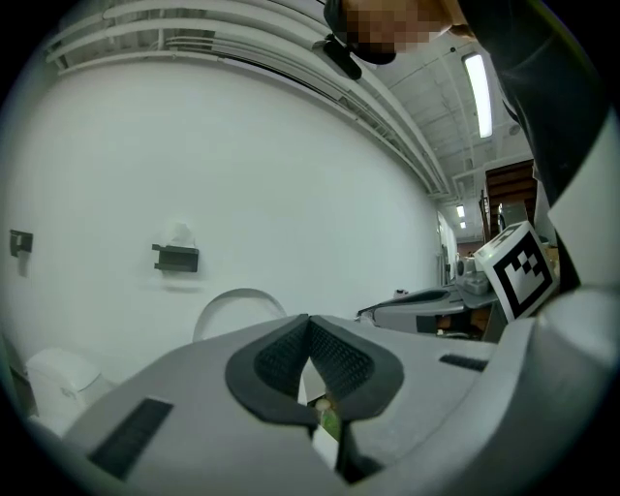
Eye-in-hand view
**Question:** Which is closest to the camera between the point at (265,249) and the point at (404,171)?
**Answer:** The point at (265,249).

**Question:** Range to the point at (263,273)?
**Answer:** 709 mm.

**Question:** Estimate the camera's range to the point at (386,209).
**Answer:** 1425 mm.

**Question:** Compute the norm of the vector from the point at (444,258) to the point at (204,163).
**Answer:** 4014 mm.

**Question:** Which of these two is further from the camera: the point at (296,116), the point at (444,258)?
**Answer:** The point at (444,258).

